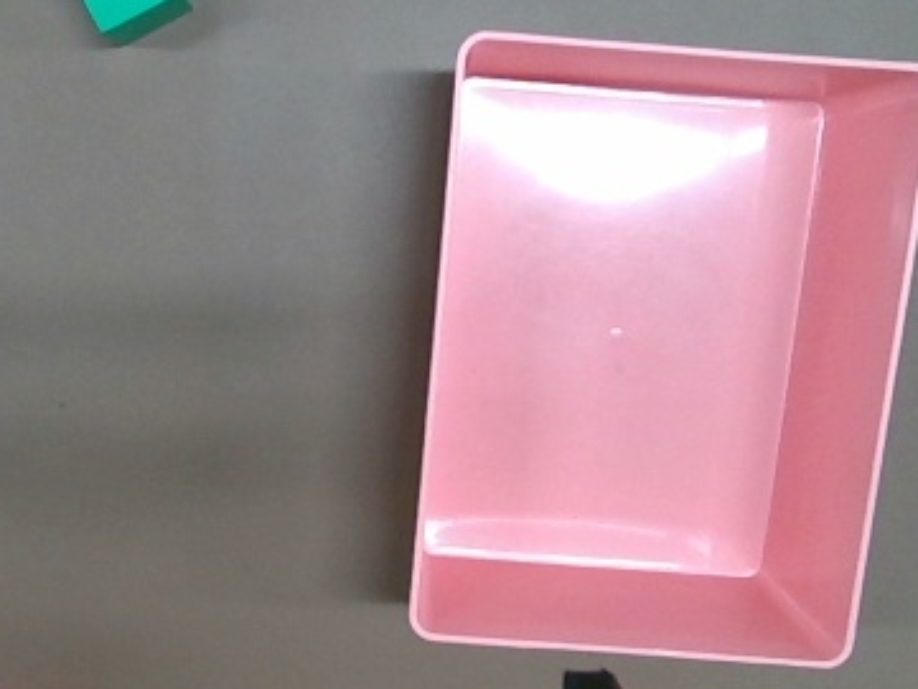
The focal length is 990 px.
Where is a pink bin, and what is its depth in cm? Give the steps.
Pixel: (680, 242)
Edges: (434, 330), (893, 371)
Size in pixels = √((893 - 434)² + (371 - 330)²) = 461 px
True size ≈ 25.0 cm
Distance = focal length · true size / size in pixels = 990 · 25.0 / 461 = 53.7 cm
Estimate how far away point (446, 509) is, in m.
0.625
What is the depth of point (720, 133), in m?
0.581
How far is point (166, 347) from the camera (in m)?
0.613
